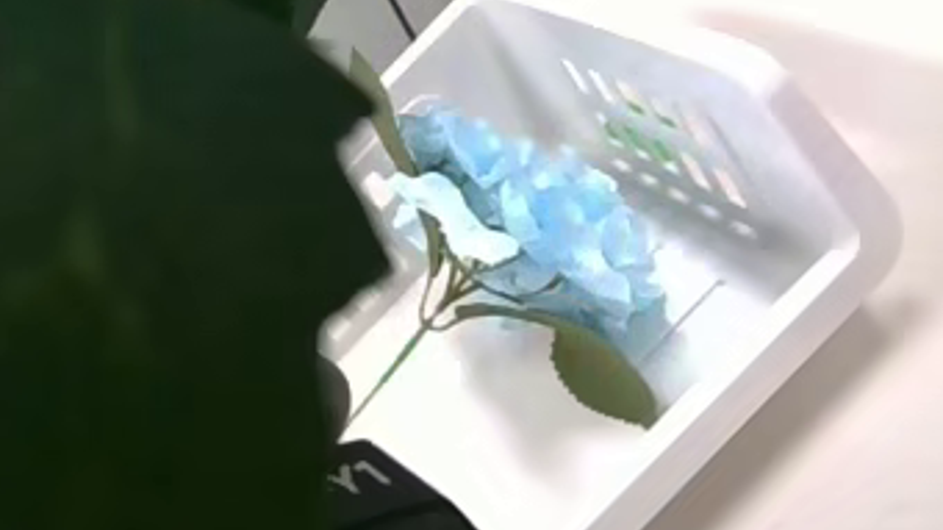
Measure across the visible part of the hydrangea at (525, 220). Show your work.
Physical size ≈ 12.0 cm
Opposite edges: (396, 175), (652, 265)
Size in the image = √((652 - 396)² + (265 - 175)²) = 271 px
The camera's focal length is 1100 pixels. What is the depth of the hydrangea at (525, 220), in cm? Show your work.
Distance from the camera = focal length × physical size / size in the image = 1100 × 12.0 / 271 = 48.7 cm
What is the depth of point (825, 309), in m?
0.427
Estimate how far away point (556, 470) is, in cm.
49.7
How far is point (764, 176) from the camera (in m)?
0.460
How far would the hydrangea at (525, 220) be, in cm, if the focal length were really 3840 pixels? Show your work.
Distance from the camera = focal length × physical size / size in the image = 3840 × 12.0 / 271 = 170.0 cm
